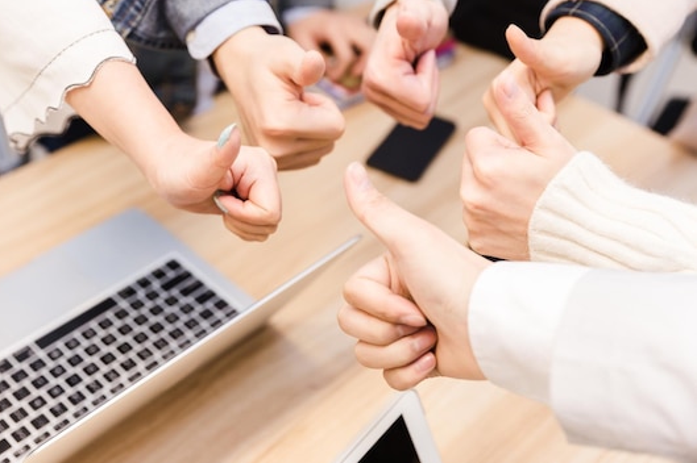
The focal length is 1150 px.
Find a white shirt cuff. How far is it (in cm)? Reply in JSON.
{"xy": [519, 322], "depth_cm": 78.3}
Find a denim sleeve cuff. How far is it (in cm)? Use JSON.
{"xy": [608, 29], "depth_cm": 104.7}
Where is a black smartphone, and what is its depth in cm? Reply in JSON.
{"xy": [411, 149], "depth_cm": 121.8}
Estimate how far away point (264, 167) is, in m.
0.946
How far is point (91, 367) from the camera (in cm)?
95.3
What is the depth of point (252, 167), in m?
0.944
